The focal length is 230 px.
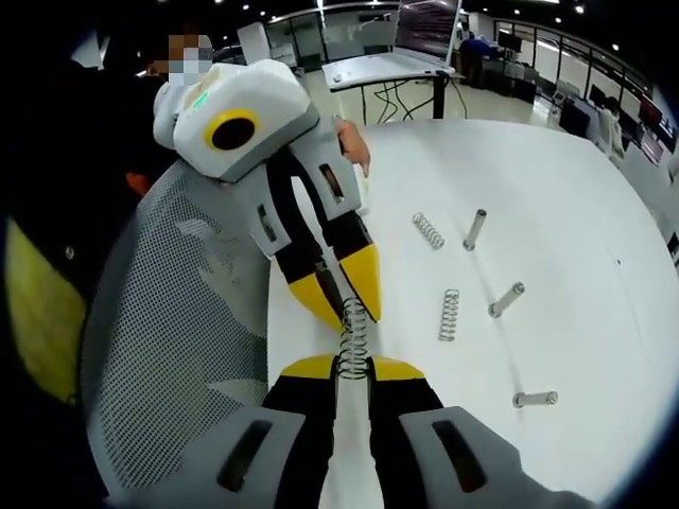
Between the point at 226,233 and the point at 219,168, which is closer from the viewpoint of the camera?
the point at 219,168

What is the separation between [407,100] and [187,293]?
11.010 feet

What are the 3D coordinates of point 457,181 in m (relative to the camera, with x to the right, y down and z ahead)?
(0.175, -0.124, 0.314)

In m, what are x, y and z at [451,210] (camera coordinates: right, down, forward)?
(0.142, -0.067, 0.282)

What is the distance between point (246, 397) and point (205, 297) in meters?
0.120

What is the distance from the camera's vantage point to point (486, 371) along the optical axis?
168mm

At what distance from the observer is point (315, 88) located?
10.804ft

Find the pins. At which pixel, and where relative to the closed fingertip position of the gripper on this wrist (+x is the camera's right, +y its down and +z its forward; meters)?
[474, 229], offset (0.134, -0.094, 0.092)

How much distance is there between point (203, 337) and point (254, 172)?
6.65 inches

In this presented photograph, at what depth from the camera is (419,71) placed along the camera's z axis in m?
0.307

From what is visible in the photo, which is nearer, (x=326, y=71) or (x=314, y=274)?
(x=314, y=274)

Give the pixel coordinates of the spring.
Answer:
(352, 337)

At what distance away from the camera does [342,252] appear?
0.131 metres

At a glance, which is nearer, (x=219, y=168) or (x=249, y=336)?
(x=219, y=168)

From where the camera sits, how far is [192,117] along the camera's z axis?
70 millimetres

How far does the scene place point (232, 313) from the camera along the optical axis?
227 mm

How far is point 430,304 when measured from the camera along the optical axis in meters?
0.218

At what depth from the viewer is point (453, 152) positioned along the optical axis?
1.193 feet

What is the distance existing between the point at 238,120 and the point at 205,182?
0.649 feet
